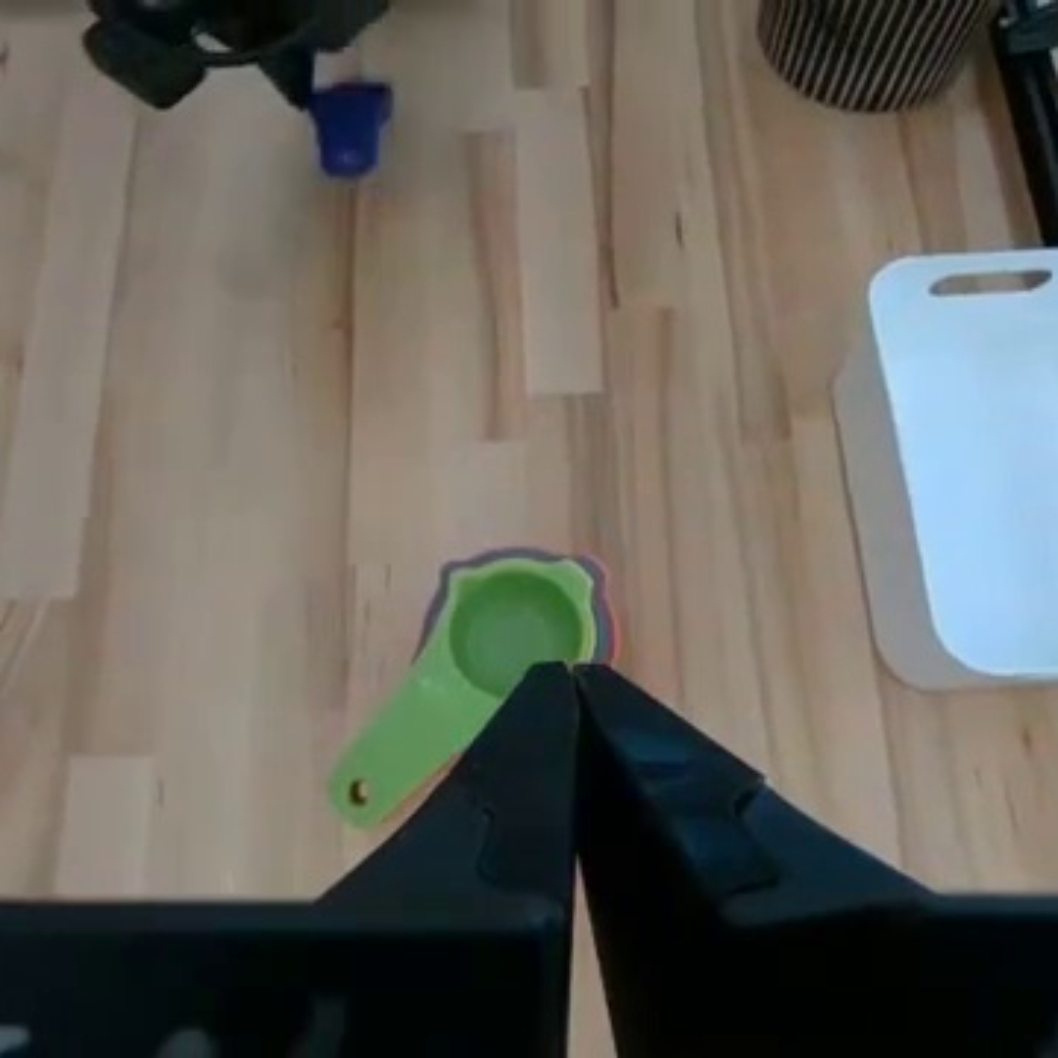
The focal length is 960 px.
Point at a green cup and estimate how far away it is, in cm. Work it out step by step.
Position in the image: (518, 606)
Edge pixels: (357, 734), (593, 564)
Apparent span = sqrt((593 - 357)^2 + (734 - 564)^2) = 291 px
Actual span ≈ 12.2 cm
Distance from the camera = focal length * actual span / apparent span = 960 * 12.2 / 291 = 40.2 cm
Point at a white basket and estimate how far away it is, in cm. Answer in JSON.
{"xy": [1041, 577], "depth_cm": 46.7}
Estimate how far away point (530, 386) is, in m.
0.514
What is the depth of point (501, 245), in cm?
54.2
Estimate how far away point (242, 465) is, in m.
0.504
